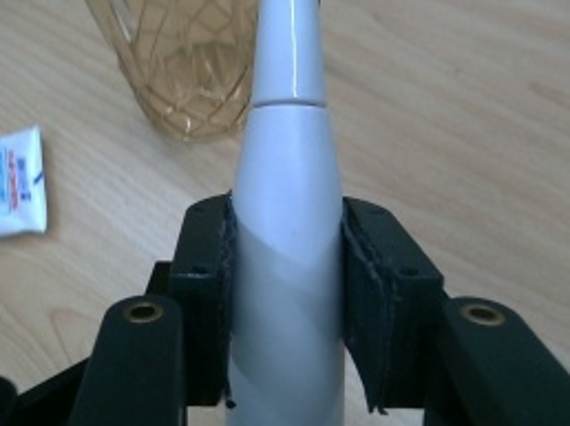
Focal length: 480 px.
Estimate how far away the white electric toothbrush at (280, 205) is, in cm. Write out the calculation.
Physical span ≈ 2.1 cm
Endpoints: (232, 204), (340, 207)
Span in the image = √((340 − 232)² + (207 − 204)²) = 108 px
Depth = focal length × physical span ÷ span in the image = 480 × 2.1 ÷ 108 = 9.3 cm
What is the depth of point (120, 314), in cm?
6.9
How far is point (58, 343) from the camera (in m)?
0.203
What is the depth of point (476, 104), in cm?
23.6
